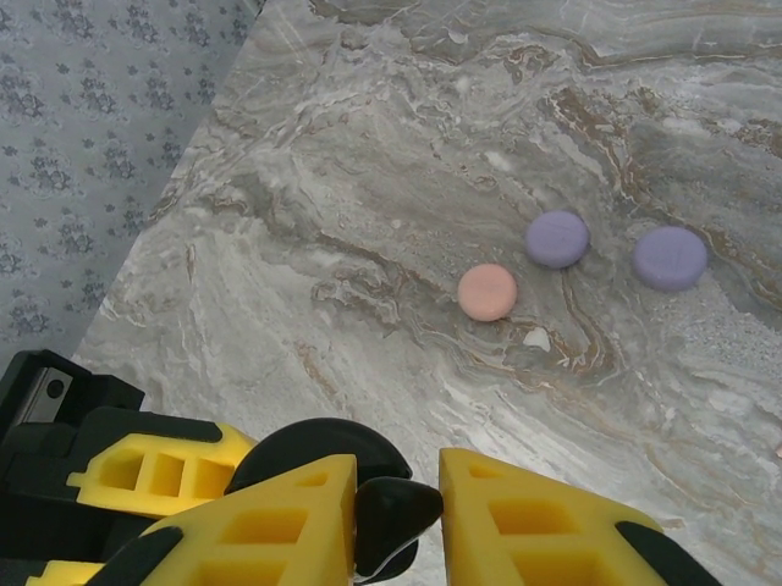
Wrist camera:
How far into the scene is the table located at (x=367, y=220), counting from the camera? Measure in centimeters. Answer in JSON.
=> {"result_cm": 49.0}
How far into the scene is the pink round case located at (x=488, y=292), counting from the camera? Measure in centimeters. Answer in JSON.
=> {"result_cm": 39.3}
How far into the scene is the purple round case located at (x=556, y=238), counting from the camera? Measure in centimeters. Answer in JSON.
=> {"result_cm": 38.7}
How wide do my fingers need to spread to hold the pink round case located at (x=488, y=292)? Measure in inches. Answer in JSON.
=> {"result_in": 1.9}
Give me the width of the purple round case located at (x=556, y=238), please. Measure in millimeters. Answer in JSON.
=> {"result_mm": 50}
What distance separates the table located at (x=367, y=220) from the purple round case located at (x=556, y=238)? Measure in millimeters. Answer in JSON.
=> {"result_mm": 192}
